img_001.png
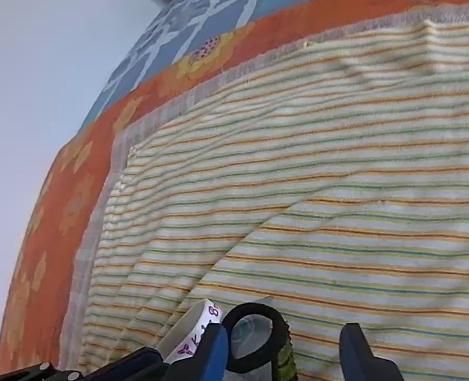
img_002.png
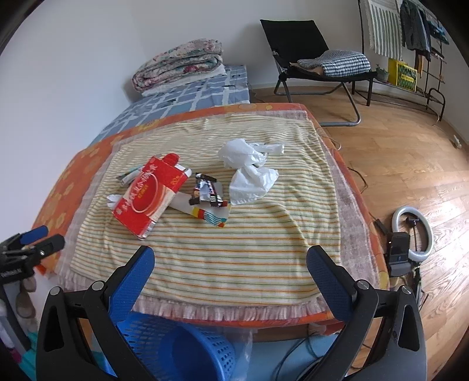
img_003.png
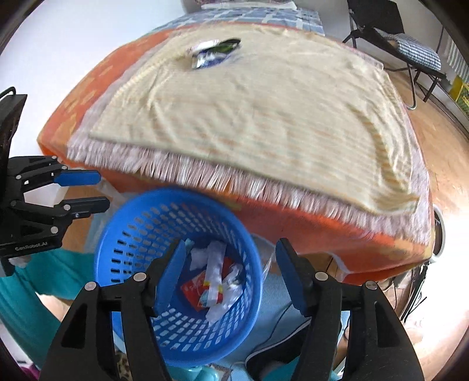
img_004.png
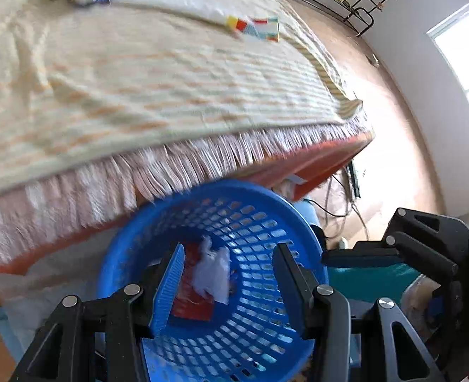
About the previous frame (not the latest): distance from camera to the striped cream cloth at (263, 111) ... 8.0 inches.
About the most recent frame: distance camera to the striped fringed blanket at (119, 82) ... 5.1 inches.
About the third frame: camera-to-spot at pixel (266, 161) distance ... 7.0 inches.
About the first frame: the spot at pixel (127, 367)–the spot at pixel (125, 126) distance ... 15.9 inches.
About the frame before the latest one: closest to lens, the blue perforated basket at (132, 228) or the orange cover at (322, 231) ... The orange cover.
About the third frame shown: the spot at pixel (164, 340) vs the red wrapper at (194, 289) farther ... The red wrapper at (194, 289).
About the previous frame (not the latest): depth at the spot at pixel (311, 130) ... 7.4 inches.
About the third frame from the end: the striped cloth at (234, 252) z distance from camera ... 9.6 inches.
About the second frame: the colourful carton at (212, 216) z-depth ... 10.6 inches.
